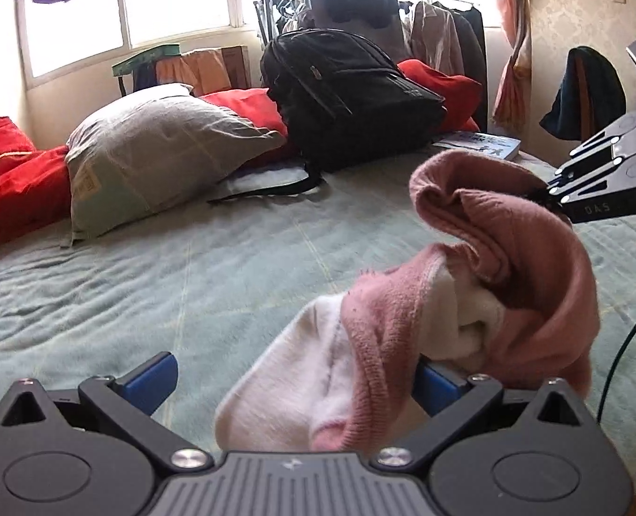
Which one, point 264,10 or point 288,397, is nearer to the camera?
point 288,397

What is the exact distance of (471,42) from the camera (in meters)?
1.653

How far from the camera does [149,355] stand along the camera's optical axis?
28.7 centimetres

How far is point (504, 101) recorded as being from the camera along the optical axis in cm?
185.1

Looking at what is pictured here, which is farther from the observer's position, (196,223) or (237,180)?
(237,180)

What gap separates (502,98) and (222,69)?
169.5 centimetres

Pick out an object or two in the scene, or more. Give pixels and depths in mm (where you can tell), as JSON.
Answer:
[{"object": "black backpack", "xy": [343, 98], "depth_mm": 609}, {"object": "pink knitted sweater", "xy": [498, 239]}, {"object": "grey pillow", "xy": [155, 154], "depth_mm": 596}, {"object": "green bedspread", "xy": [108, 295], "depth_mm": 377}]

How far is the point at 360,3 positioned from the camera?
1.474 meters

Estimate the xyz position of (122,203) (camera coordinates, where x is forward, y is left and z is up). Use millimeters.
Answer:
(564, 354, 104)

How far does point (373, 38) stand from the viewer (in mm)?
1698

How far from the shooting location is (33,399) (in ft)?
0.213

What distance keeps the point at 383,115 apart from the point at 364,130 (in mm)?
49

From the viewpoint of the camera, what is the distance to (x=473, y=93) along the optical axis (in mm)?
926

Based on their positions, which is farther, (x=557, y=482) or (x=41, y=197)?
(x=41, y=197)

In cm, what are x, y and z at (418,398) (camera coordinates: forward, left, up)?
(12.3, -4.0, -5.3)

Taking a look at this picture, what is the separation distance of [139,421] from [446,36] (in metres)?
2.199

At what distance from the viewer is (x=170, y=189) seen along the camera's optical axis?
59.7 centimetres

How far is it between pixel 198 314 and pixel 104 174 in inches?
16.80
